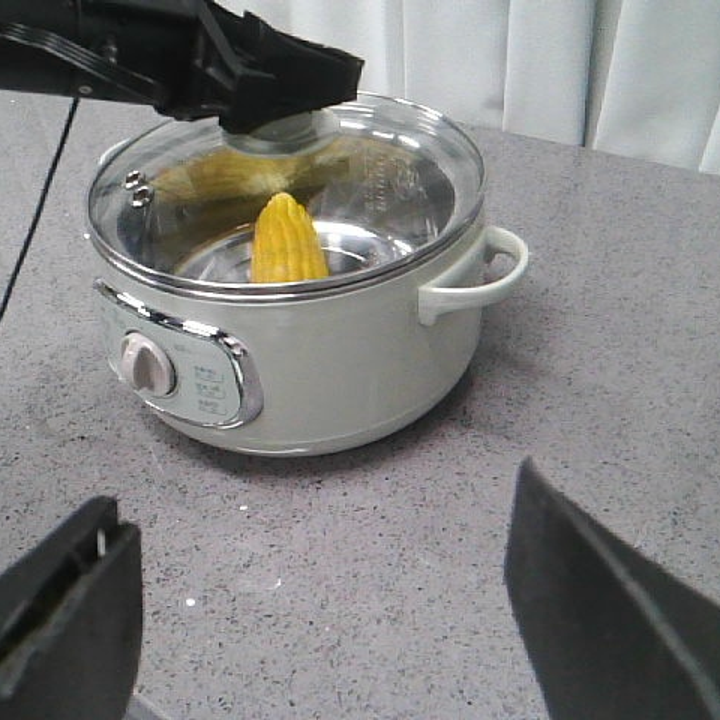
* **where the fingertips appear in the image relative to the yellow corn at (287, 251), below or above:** Below
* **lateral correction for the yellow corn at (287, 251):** Left
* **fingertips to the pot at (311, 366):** 26.7 cm
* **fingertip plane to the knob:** 27.5 cm
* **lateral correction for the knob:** 9.1 cm to the left
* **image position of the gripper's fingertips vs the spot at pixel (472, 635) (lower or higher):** Higher
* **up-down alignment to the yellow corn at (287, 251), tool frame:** 3.8 cm down
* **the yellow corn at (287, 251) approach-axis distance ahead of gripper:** 35.5 cm
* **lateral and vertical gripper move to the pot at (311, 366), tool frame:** 0.1 cm to the left and 7.5 cm down
